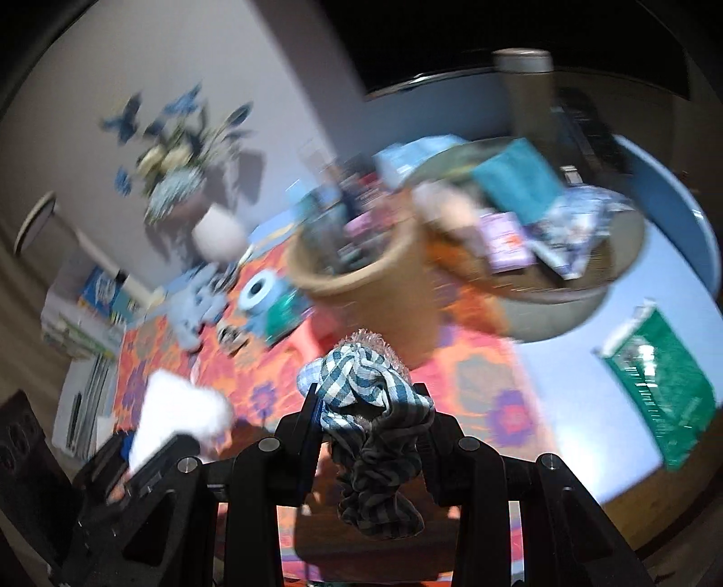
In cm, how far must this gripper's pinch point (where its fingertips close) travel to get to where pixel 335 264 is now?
7.9

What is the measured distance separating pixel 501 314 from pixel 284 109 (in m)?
0.474

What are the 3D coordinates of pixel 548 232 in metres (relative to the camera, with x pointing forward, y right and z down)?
(0.222, 0.181, -0.086)

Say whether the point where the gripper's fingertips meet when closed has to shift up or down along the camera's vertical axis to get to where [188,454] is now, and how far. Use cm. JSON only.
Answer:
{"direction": "down", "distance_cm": 3.2}

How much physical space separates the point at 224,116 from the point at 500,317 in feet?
1.764

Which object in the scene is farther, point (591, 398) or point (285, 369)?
point (285, 369)

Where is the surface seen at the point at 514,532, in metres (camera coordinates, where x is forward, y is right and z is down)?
(0.130, 0.104, 0.147)

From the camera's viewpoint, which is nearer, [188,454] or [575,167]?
[188,454]

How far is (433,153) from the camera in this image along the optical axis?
337 mm

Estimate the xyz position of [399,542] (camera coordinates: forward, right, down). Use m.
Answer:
(0.156, 0.026, 0.164)

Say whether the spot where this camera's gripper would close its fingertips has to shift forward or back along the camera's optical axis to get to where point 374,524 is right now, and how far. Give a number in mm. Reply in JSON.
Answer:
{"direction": "back", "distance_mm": 56}

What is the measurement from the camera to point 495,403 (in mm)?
190

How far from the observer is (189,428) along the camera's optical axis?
117mm

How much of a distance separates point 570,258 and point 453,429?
22.2cm

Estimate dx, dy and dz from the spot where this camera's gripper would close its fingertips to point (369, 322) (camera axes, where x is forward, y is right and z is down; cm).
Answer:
(4.9, 0.2, -3.5)

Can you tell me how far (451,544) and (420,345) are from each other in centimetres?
15.8

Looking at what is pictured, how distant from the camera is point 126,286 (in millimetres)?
528

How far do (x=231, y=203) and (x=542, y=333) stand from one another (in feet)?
1.932

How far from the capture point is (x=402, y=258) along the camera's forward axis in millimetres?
153

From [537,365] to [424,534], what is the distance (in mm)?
158

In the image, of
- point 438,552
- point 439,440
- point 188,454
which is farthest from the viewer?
point 438,552

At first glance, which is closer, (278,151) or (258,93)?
(258,93)

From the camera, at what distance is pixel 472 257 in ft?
0.911

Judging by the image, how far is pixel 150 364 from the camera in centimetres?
43.1

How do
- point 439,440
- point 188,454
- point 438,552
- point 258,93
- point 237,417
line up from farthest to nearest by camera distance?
point 258,93, point 237,417, point 438,552, point 188,454, point 439,440

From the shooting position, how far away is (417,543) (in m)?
0.151

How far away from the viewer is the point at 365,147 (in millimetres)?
457
